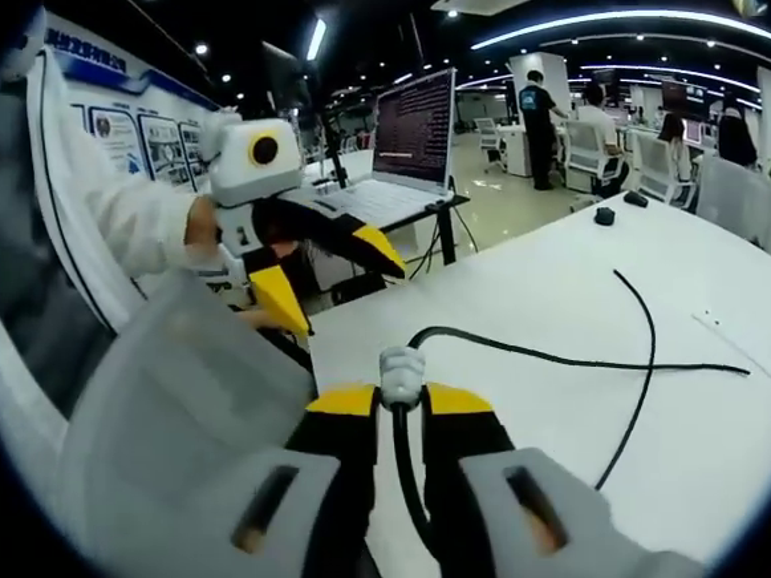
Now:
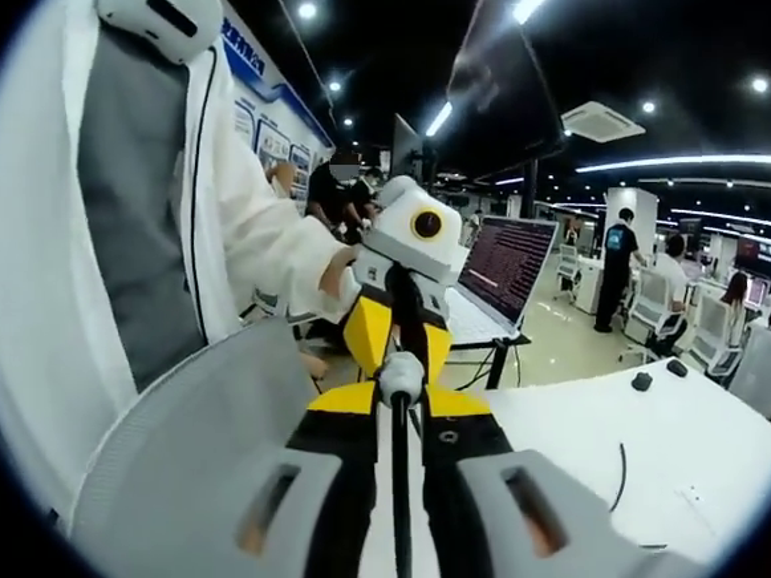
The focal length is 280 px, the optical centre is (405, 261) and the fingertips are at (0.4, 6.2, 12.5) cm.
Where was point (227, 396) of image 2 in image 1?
[161, 384]
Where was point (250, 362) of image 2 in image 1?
[167, 335]
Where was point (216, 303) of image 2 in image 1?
[110, 289]
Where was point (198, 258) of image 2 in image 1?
[75, 252]
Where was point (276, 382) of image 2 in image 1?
[217, 351]
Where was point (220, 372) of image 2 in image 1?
[137, 359]
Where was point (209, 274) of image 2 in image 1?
[92, 264]
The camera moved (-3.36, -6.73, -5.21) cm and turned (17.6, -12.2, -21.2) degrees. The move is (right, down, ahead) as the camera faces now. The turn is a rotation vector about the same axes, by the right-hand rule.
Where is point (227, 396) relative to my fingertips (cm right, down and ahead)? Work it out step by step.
In image 1: (161, 384)
Lens distortion: too large to triangulate
Estimated depth: about 21.9 cm
Right of the camera: about -18.2 cm
Down from the camera: about 13.8 cm
From the fingertips = (right, down, depth) - fingertips = (-18.2, 13.8, 21.9) - (0.4, 6.2, 12.5) = (-18.6, 7.6, 9.4) cm
Between the fingers? no
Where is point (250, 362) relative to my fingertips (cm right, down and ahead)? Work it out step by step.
In image 1: (167, 335)
Lens distortion: too large to triangulate
Estimated depth: about 27.3 cm
Right of the camera: about -17.9 cm
Down from the camera: about 11.6 cm
From the fingertips = (right, down, depth) - fingertips = (-17.9, 11.6, 27.3) - (0.4, 6.2, 12.5) = (-18.3, 5.4, 14.8) cm
Between the fingers? no
